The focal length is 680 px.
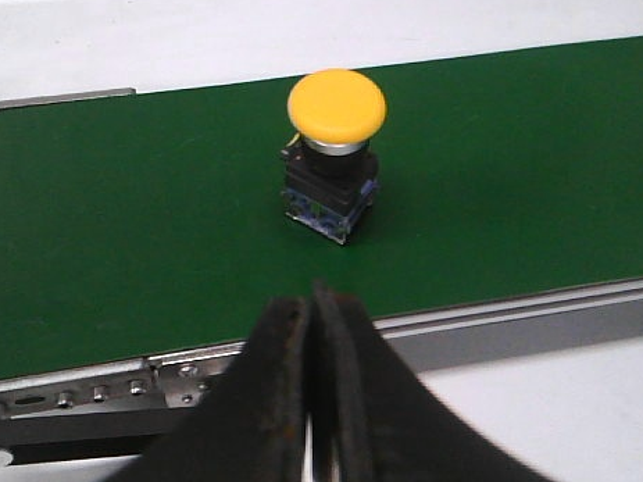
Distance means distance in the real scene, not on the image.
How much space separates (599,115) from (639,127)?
2.1 cm

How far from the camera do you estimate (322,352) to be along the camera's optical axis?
0.358ft

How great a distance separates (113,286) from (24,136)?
0.103 metres

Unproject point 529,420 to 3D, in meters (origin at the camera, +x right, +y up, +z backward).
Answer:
(0.102, -0.088, -0.349)

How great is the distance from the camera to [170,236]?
0.313 meters

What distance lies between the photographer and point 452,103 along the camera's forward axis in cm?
36.4

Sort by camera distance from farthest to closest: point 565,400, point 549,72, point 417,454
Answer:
point 549,72, point 565,400, point 417,454

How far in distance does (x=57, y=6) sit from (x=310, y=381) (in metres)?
0.471

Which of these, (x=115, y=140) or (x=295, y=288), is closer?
(x=295, y=288)

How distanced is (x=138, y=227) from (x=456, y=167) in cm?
15.8

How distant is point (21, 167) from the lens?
33.0cm

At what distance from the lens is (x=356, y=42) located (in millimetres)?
487

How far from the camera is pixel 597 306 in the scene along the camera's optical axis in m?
0.324

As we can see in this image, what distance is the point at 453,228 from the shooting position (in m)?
0.322

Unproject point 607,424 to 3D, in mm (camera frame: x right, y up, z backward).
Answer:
(140, -89, -349)

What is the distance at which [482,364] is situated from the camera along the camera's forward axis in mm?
363

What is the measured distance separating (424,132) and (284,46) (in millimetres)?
174

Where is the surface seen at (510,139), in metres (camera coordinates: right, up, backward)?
(0.098, 0.052, -0.352)

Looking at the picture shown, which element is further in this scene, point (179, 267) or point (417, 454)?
point (179, 267)

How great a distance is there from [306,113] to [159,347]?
0.115m

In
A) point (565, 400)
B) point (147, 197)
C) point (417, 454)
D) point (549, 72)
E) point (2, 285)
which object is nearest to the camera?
point (417, 454)

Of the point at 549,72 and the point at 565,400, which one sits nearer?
the point at 565,400

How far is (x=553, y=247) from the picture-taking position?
318 mm
